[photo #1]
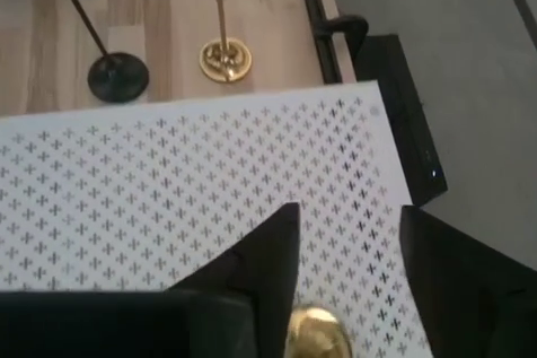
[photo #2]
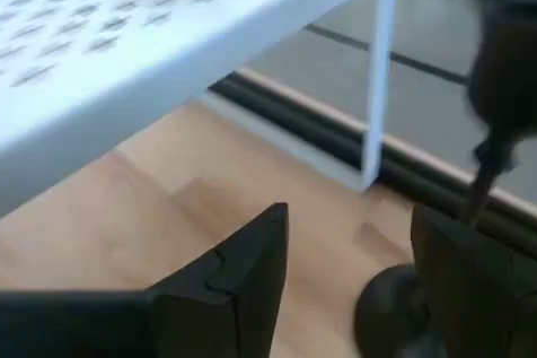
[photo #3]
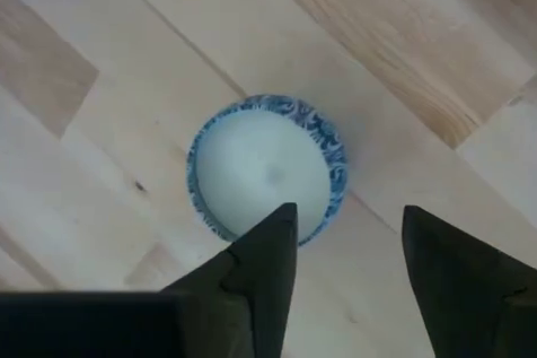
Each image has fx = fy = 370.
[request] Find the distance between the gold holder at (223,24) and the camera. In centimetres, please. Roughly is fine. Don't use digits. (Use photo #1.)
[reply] Forty-one centimetres
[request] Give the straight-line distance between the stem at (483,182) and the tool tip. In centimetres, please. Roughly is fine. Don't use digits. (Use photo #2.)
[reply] Four centimetres
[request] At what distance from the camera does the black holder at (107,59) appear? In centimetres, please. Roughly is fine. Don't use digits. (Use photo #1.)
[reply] Forty-three centimetres
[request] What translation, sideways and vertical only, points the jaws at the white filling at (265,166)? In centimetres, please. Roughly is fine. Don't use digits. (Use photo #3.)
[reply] Left: three centimetres, up: zero centimetres
